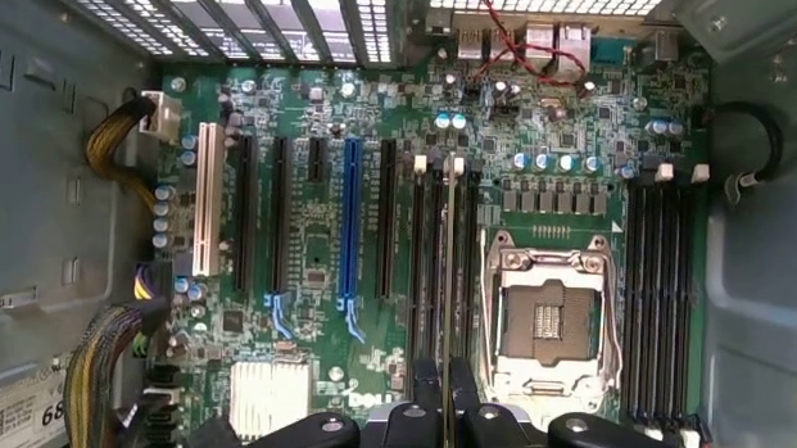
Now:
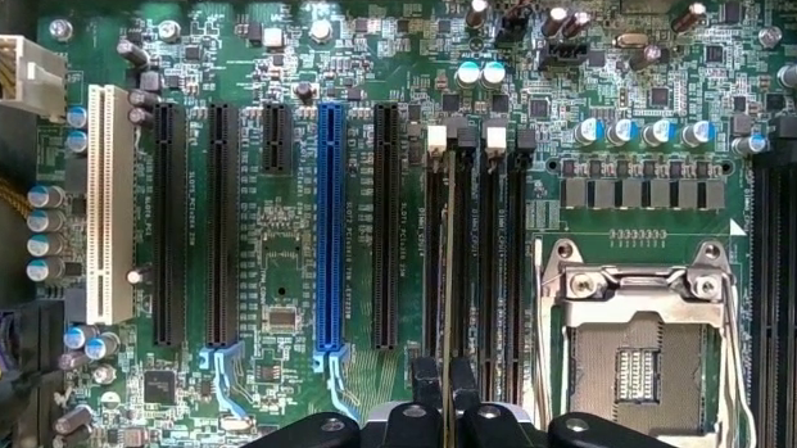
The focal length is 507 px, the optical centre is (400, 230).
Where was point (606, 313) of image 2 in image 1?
[528, 280]
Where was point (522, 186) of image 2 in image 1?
[476, 196]
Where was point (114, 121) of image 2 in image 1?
[215, 146]
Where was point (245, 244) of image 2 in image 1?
[294, 228]
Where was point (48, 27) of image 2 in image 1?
[170, 83]
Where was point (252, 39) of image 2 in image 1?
[302, 93]
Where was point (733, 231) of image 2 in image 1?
[614, 229]
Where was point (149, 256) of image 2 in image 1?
[231, 233]
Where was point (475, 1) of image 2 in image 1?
[448, 76]
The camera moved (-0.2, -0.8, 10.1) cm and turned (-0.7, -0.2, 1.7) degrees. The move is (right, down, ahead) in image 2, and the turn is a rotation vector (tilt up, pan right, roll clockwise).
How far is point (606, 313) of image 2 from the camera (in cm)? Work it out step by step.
Match in image 1: (528, 280)
Lens distortion: small
Corrected for the turn = (528, 280) rotated by (0.7, 0.2, -1.7) degrees = (531, 270)
Disparity in x = 531 - 606 = -75 px
Pixels from centre = 531 - 400 = 131 px
Depth = (focal length · move right - pixels from centre · move ahead) / disparity = (507 · (-0.2) - 131 · 10.1) / (-75) = (-101.4 - 1323.1) / (-75) = -1424.5 / (-75) = 19.0 cm
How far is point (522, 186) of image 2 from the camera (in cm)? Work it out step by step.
Match in image 1: (476, 196)
Lens distortion: small
Corrected for the turn = (476, 196) rotated by (0.7, 0.2, -1.7) degrees = (477, 187)
Disparity in x = 477 - 522 = -45 px
Pixels from centre = 477 - 400 = 77 px
Depth = (focal length · move right - pixels from centre · move ahead) / disparity = (507 · (-0.2) - 77 · 10.1) / (-45) = (-101.4 - 777.7) / (-45) = -879.1 / (-45) = 19.5 cm
